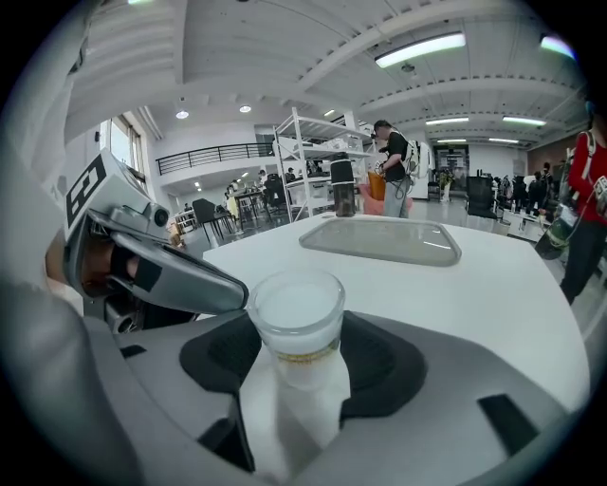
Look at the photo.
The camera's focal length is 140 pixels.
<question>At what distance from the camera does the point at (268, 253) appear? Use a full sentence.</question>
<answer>The z-distance from the camera to the point at (268, 253) is 0.36 m.</answer>
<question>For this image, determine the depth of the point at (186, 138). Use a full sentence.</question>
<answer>Seen from the camera, the point at (186, 138) lies at a depth of 4.86 m.</answer>
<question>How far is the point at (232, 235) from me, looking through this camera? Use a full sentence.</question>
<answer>The distance between the lens and the point at (232, 235) is 2.79 m.</answer>
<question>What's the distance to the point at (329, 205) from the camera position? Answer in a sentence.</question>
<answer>The distance from the camera to the point at (329, 205) comes out to 2.34 m.</answer>
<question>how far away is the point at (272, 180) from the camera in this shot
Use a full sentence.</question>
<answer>Seen from the camera, the point at (272, 180) lies at a depth of 3.66 m.</answer>
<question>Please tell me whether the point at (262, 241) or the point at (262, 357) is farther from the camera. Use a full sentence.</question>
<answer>Comparing how far the point at (262, 241) and the point at (262, 357) are from the camera, the farther is the point at (262, 241).</answer>
